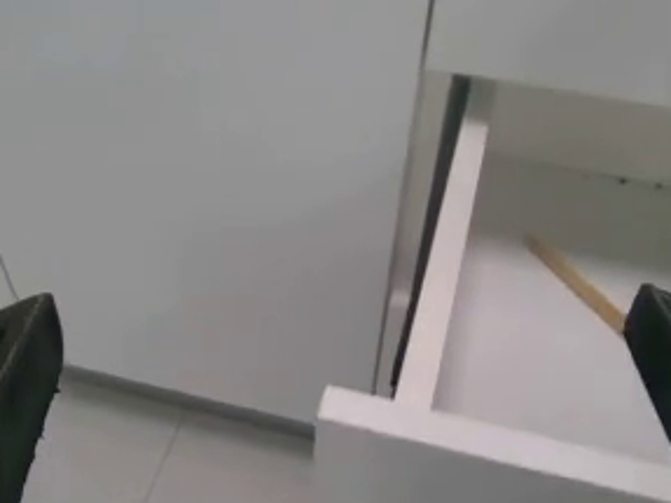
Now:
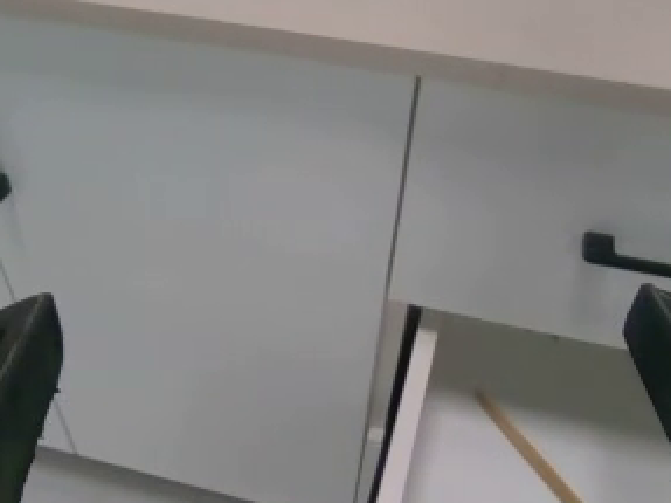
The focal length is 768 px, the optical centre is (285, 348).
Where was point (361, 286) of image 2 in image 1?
[388, 47]
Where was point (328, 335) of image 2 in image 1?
[343, 138]
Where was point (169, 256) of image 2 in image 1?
[133, 22]
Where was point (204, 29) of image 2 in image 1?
out of view
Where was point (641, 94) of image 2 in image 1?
out of view
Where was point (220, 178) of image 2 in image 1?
out of view
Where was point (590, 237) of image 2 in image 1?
out of view
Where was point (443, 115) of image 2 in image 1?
out of view
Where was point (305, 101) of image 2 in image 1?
out of view
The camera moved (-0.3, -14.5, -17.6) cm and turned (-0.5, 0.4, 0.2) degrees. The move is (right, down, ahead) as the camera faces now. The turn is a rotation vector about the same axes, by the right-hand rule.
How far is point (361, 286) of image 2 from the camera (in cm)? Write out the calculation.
Same point in image 1: (388, 47)
Lens distortion: small
With the camera's turn undone = (388, 47) rotated by (0.5, -0.4, -0.2) degrees = (382, 39)
Shift in y = 39 - 286 = -247 px
Pixels from centre = 39 - 348 = -309 px
Depth = (focal length * move down - pixels from centre * move ahead) / shift = (768 * (-14.5) - (-309) * (-17.6)) / (-247) = (-11136 - 5438.4) / (-247) = -16574.4 / (-247) = 67.1 cm
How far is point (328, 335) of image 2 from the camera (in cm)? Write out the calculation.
Same point in image 1: (343, 138)
Lens distortion: small
With the camera's turn undone = (343, 138) rotated by (0.5, -0.4, -0.2) degrees = (337, 131)
Shift in y = 131 - 335 = -204 px
Pixels from centre = 131 - 348 = -217 px
Depth = (focal length * move down - pixels from centre * move ahead) / shift = (768 * (-14.5) - (-217) * (-17.6)) / (-204) = (-11136 - 3819.2) / (-204) = -14955.2 / (-204) = 73.3 cm
